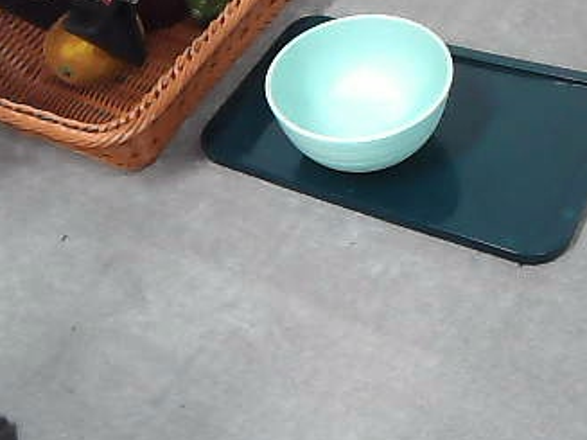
For this image, determine the depth of point column 388, row 139. Answer in a sentence.
Answer:
Looking through the camera, point column 388, row 139 is about 0.489 m away.
What distance separates point column 403, row 119 from the camera? Answer in a sentence.
Answer:
Relative to the camera, point column 403, row 119 sits at a depth of 0.553 m.
Can you tell me which is farther away, point column 248, row 2 or point column 343, row 318? Answer in a sentence.
Answer:
Between point column 248, row 2 and point column 343, row 318, the more distant from the lens is point column 248, row 2.
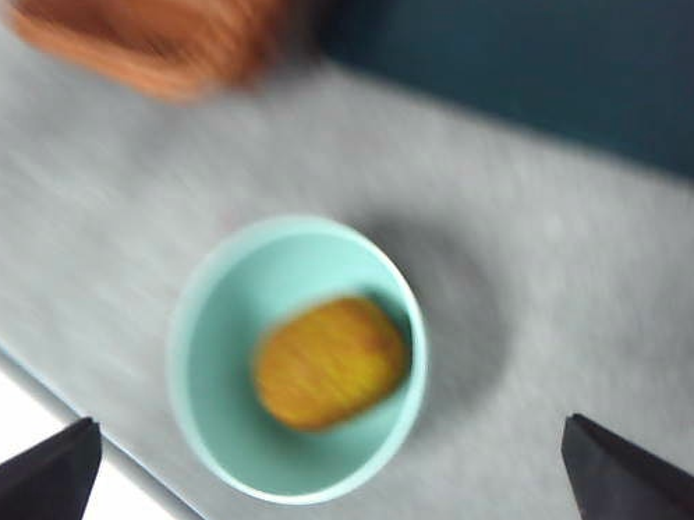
For this image, determine the depth of point column 186, row 495. Answer in a sentence.
Answer:
Looking through the camera, point column 186, row 495 is about 0.336 m away.
What distance separates point column 22, row 137 from the camera? Answer in a sentence.
Answer:
Relative to the camera, point column 22, row 137 sits at a depth of 0.447 m.
Can you tell me which is farther away, point column 96, row 67 or point column 353, row 276? Answer in a sentence.
Answer:
Between point column 96, row 67 and point column 353, row 276, the more distant from the lens is point column 96, row 67.
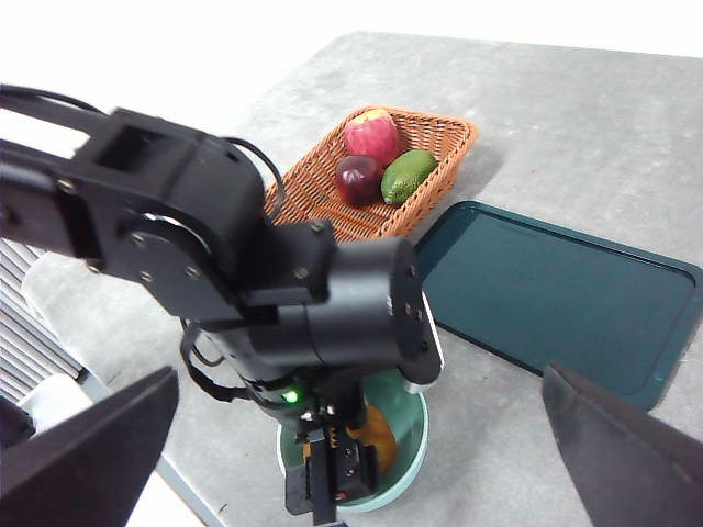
For this image, determine the depth of point column 99, row 443. Answer in a sentence.
Answer:
Looking through the camera, point column 99, row 443 is about 0.092 m away.
What distance separates point column 449, row 212 from the camera? Answer in a sentence.
Answer:
Relative to the camera, point column 449, row 212 sits at a depth of 0.585 m.
Can you tell me which is farther away, point column 118, row 187 or point column 599, row 286? Answer in a sentence.
Answer:
Between point column 118, row 187 and point column 599, row 286, the more distant from the lens is point column 599, row 286.
